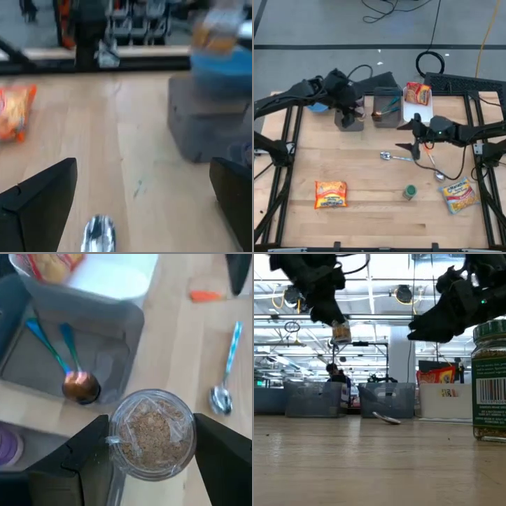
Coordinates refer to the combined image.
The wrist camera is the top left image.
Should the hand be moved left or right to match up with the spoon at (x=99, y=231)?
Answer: Hmm, left.
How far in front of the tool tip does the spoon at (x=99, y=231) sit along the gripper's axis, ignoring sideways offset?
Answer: The spoon at (x=99, y=231): 8.6 cm.
